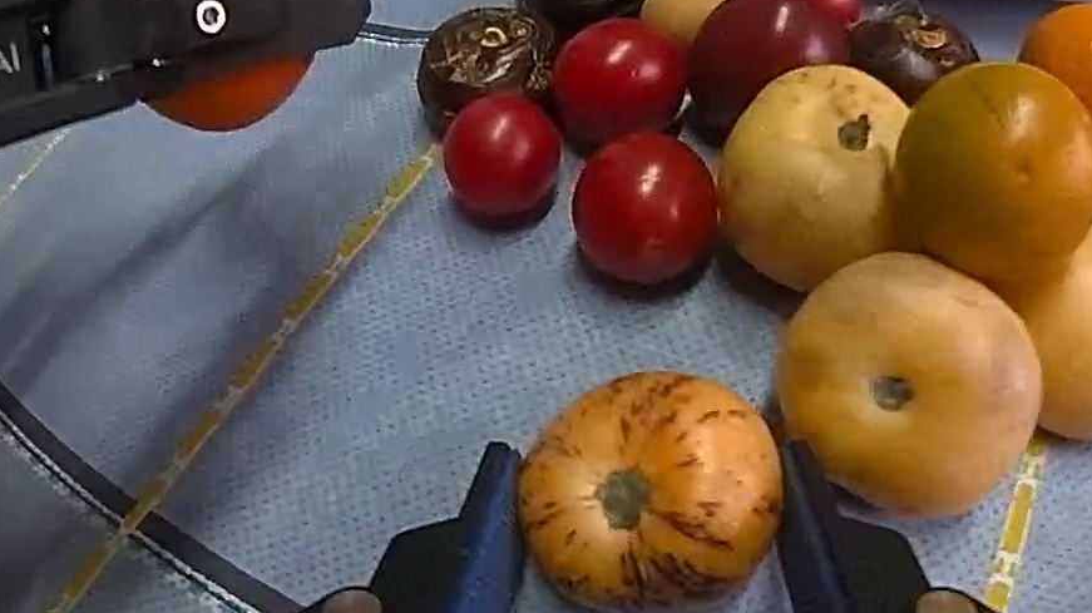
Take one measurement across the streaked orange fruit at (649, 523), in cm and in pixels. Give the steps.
True size: about 3.5 cm
Edge pixels: (645, 373), (652, 608)
Apparent size = sqrt((652 - 645)^2 + (608 - 373)^2) = 235 px
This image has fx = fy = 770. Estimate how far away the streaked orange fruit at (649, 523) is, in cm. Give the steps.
Depth = focal length * true size / apparent size = 770 * 3.5 / 235 = 11.5 cm
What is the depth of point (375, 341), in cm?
15.9
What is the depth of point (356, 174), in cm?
19.3
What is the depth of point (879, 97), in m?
0.14
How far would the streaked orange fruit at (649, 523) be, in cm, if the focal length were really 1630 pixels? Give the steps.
Depth = focal length * true size / apparent size = 1630 * 3.5 / 235 = 24.3 cm
